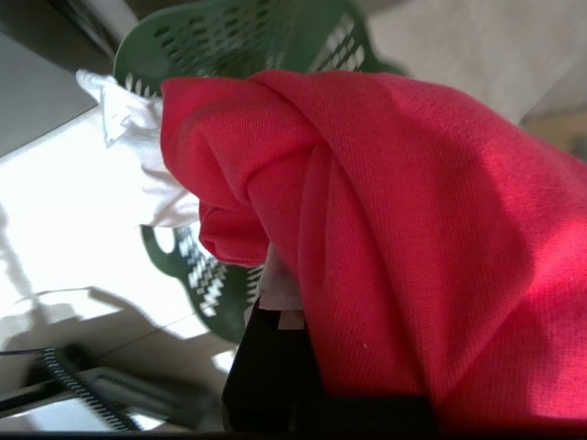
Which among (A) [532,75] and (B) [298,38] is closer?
(B) [298,38]

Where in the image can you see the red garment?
(431, 244)

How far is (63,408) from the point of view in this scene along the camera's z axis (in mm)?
509

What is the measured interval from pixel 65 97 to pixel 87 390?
1.591ft

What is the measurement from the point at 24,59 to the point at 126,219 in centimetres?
31.2

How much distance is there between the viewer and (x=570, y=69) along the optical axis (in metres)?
0.802

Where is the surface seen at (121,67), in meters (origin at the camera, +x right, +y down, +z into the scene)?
(-0.185, -0.165, 0.428)

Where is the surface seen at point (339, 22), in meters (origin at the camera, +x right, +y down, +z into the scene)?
(0.056, -0.239, 0.473)

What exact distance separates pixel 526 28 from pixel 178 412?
950mm

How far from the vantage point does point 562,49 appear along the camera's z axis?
794mm

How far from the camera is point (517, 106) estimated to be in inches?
31.54

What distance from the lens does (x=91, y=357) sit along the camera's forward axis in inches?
30.19

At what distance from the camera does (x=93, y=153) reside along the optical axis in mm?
724

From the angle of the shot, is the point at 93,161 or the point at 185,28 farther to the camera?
the point at 93,161

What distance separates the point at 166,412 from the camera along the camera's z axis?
1.828ft

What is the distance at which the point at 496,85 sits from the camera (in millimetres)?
790

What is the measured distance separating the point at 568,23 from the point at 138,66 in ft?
2.784
